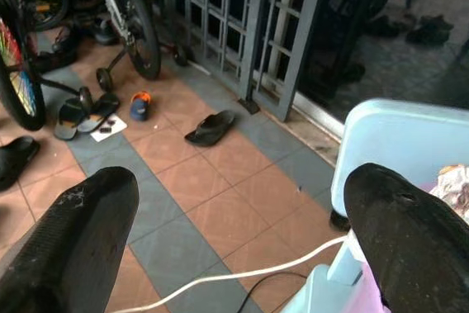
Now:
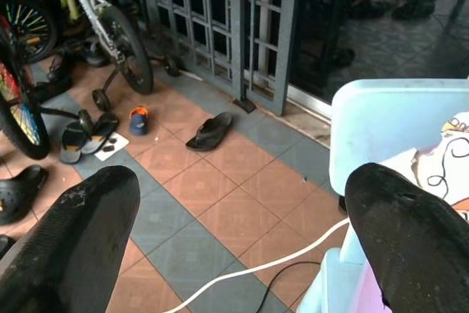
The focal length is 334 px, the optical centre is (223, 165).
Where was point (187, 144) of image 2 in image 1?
[186, 137]
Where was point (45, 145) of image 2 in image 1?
[40, 117]
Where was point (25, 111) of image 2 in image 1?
[24, 80]
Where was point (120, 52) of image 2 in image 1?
[130, 33]
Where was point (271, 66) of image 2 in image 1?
[281, 70]
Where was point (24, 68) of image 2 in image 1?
[29, 36]
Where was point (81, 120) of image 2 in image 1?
[81, 97]
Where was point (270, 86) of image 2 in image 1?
[277, 90]
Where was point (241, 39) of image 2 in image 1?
[255, 38]
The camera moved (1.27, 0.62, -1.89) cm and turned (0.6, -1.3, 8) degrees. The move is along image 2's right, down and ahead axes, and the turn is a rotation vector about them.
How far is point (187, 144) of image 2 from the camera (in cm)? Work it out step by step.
Match in image 1: (186, 137)
Lens distortion: small
Without the rotation = (186, 137) rotated by (-0.6, 1.3, -8) degrees = (190, 145)
Disparity in x = 190 − 187 = 3 px, too small to triangulate
Estimated depth ≈ 121.3 cm
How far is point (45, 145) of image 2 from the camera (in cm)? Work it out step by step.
Match in image 1: (40, 117)
Lens distortion: small
Without the rotation = (40, 117) rotated by (-0.6, 1.3, -8) degrees = (45, 146)
Disparity in y = 146 − 145 = 1 px, too small to triangulate
Estimated depth ≈ 119.2 cm
